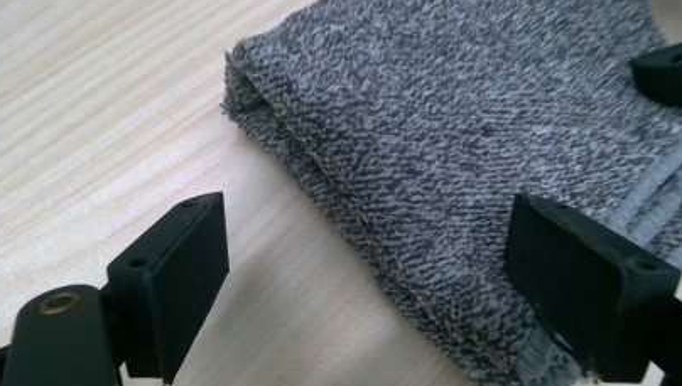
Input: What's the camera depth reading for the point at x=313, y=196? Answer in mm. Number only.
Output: 119
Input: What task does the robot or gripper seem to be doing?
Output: It seems to be handling or folding a grey towel on a table.
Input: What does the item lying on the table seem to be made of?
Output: Soft, fuzzy fabric
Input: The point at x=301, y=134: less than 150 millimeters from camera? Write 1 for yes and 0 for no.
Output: 1
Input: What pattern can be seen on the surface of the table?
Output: The table has a pale, streaky wood-grain pattern.
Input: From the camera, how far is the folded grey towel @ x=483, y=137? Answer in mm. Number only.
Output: 103
